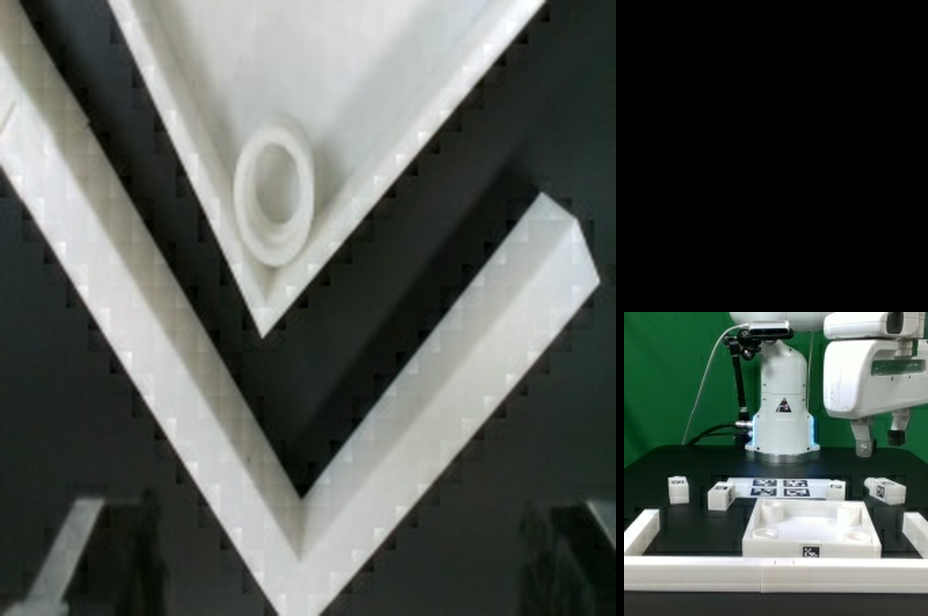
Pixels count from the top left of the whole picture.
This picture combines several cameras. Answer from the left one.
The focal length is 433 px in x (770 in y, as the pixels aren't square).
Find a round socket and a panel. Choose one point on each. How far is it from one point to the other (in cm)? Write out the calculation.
Round socket: at (276, 193), depth ≈ 20.1 cm
Panel: at (358, 83), depth ≈ 19.1 cm
Offset in the image plane ≈ 4.5 cm
Depth offset = 20.1 - 19.1 = 1.0 cm
Total distance = √(offset in the image plane² + depth offset²) = √(4.5² + 1.0²) = 4.6 cm
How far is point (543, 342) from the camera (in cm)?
19.0
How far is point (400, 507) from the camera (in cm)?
20.8
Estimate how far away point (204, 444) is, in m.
0.200
